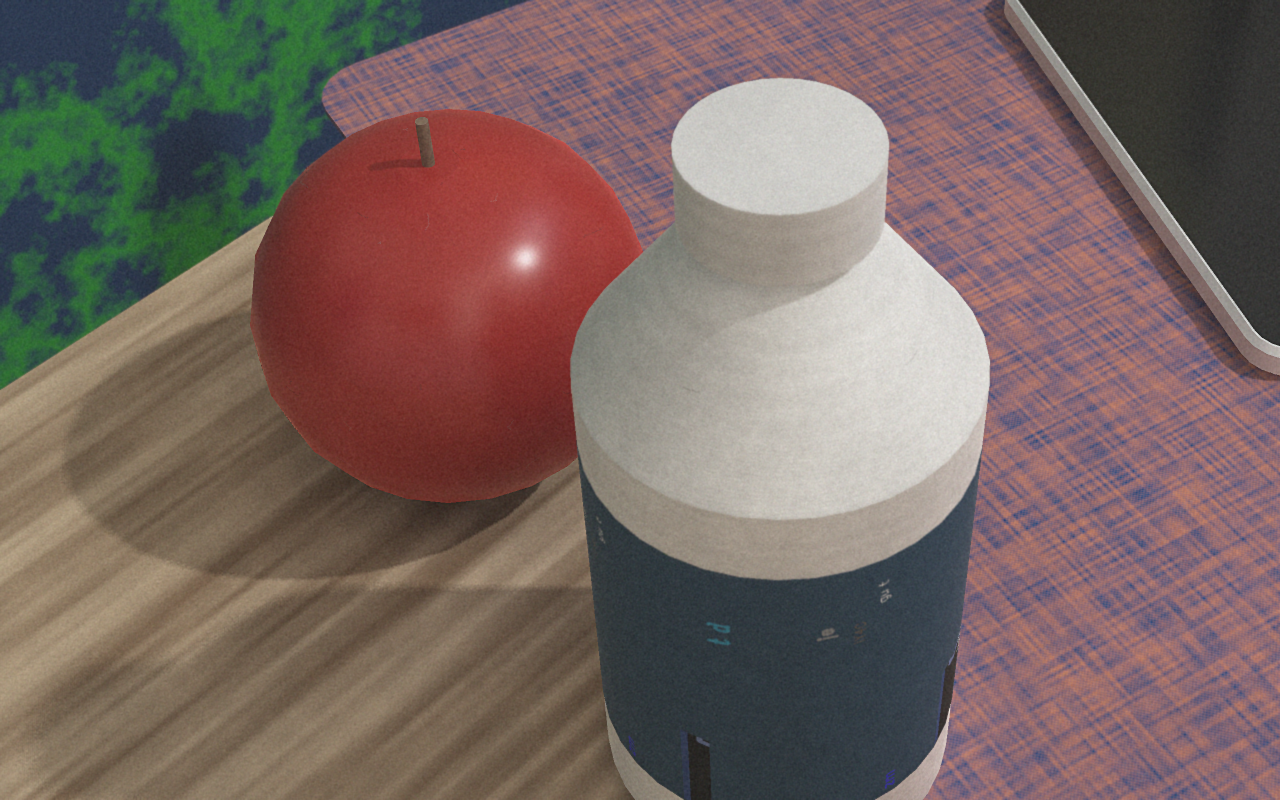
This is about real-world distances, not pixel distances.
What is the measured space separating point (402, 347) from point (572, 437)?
42 mm

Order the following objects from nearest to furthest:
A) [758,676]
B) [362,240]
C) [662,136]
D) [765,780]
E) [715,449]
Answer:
[715,449] < [758,676] < [765,780] < [362,240] < [662,136]

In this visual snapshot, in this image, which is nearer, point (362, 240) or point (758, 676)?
point (758, 676)

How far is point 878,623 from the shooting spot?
29.3 centimetres

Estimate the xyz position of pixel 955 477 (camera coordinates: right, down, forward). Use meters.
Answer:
(0.047, 0.012, 0.283)

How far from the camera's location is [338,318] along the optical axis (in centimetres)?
35.5

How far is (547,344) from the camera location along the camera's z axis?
358 mm

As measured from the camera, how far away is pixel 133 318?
1.479 feet

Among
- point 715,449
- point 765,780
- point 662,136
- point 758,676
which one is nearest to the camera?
point 715,449

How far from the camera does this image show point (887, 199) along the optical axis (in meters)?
0.465

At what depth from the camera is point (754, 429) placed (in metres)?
0.268

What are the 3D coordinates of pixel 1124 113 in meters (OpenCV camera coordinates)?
(0.120, -0.071, 0.470)

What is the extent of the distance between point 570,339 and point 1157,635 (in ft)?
0.421

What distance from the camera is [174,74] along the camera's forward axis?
720 millimetres

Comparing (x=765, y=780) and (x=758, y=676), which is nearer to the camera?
(x=758, y=676)

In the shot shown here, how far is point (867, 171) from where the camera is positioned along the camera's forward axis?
0.844 ft

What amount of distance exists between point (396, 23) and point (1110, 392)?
0.458 meters

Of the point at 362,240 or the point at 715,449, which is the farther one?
the point at 362,240

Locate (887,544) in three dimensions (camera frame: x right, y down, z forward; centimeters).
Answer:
(3.6, 2.1, 28.0)

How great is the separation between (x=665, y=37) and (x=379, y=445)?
0.639ft

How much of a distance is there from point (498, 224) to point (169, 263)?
441mm

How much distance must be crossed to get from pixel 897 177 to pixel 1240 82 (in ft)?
0.297

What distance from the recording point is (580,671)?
0.374 meters
